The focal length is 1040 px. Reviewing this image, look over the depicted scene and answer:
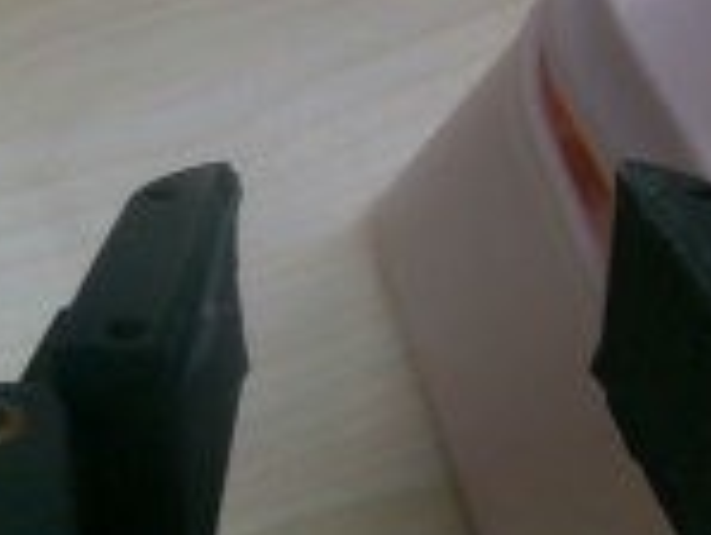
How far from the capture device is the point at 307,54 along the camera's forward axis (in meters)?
0.277

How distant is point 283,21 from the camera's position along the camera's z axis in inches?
10.91

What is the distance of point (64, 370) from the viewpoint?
7.5 centimetres

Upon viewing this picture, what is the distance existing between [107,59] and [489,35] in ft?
0.347

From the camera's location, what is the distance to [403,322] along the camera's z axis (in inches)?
10.66

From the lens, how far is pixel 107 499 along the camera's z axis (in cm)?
7.8

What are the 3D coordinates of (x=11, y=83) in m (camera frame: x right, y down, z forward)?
(-0.088, -0.047, 0.260)

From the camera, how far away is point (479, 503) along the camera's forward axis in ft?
0.851

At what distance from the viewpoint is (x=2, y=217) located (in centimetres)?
25.4

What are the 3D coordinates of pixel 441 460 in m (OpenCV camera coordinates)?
(0.022, 0.048, 0.268)

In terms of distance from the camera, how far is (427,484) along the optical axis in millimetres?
266

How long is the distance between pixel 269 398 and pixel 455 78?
101 mm

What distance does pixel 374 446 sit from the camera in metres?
0.265

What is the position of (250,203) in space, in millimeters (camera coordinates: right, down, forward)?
(-27, -17, 268)
